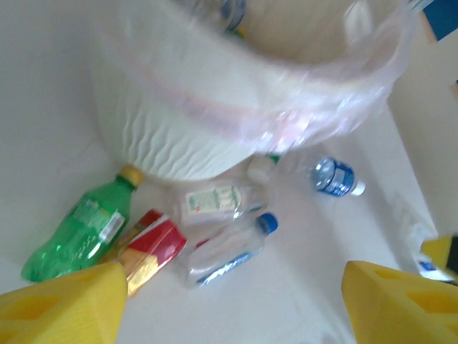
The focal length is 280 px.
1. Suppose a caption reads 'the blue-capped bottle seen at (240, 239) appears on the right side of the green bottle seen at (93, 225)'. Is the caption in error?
No.
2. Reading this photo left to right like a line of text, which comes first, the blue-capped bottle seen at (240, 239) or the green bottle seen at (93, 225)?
The green bottle.
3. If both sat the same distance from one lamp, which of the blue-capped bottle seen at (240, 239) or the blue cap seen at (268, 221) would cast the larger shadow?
The blue-capped bottle.
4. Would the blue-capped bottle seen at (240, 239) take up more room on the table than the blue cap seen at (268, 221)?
Yes.
